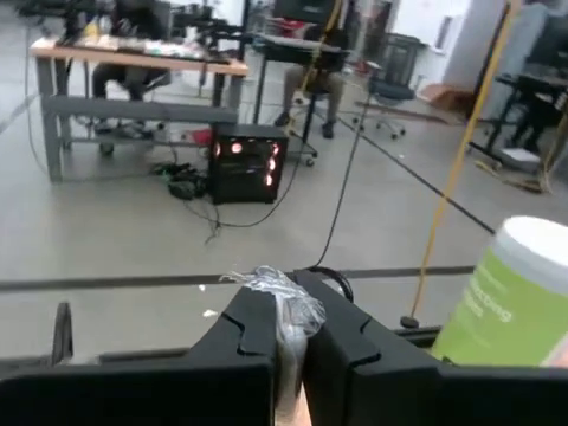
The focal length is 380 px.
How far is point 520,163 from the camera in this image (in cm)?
419.2

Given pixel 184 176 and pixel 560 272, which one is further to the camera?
pixel 184 176

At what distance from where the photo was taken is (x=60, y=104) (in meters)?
2.185

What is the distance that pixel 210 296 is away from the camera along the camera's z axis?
5.761 ft

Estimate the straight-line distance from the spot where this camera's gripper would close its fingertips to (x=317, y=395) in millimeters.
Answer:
38

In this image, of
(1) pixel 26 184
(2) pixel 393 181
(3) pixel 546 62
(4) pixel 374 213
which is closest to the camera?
(1) pixel 26 184

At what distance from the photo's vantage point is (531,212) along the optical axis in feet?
11.247

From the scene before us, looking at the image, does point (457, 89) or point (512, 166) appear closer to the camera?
point (512, 166)

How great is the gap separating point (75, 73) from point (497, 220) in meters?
3.481

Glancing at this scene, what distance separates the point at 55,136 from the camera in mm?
2311

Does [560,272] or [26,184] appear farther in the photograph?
[26,184]

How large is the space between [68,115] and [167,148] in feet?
2.979

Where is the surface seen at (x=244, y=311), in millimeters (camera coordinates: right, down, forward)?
(-8, 20, 77)

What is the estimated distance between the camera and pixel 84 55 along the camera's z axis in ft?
6.646

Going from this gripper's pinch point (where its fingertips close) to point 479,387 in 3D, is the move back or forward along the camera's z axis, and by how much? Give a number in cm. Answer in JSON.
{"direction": "back", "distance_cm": 7.2}

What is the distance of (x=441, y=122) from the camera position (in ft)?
18.791

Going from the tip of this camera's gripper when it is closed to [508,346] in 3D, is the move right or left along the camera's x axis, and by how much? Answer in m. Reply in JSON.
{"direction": "right", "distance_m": 0.229}

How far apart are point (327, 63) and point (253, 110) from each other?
2.305 feet

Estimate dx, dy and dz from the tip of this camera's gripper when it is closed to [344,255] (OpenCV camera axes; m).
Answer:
(0.351, 0.227, 2.184)

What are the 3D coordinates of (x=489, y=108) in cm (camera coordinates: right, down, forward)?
(277.2, -142.4, 546.5)

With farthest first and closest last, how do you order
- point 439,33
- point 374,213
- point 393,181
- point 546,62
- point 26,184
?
1. point 439,33
2. point 546,62
3. point 393,181
4. point 374,213
5. point 26,184

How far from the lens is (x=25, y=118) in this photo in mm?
3136

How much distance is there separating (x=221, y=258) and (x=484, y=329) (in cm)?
169.3

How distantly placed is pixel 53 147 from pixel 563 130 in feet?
15.079

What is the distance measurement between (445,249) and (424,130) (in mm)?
3006

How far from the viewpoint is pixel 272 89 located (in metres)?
3.732

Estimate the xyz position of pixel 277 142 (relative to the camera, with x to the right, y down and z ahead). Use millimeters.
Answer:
(-49, -456, 2496)
